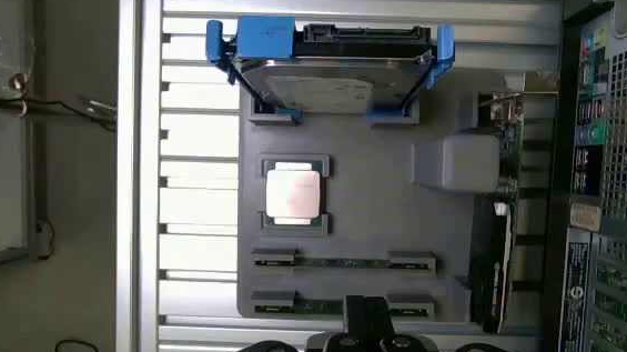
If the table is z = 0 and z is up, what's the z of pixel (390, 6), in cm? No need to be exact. 0 cm
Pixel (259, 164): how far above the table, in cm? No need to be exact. 2 cm
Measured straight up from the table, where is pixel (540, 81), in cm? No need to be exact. 13 cm
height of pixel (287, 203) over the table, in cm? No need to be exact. 2 cm
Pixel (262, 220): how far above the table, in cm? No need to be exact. 2 cm
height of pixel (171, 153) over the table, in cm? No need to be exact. 0 cm
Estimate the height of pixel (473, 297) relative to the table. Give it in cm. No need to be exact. 5 cm
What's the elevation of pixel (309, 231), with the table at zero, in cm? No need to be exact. 2 cm
